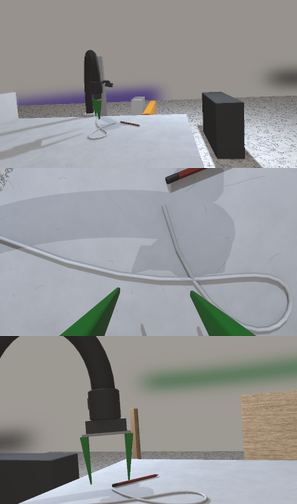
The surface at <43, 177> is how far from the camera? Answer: 184 mm from the camera.
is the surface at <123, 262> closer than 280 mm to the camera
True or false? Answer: true
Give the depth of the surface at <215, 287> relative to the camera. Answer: The depth is 211 mm.
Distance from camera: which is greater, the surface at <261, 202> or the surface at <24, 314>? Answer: The surface at <24, 314>, it's more distant.
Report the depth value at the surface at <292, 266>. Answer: It's about 204 mm away.
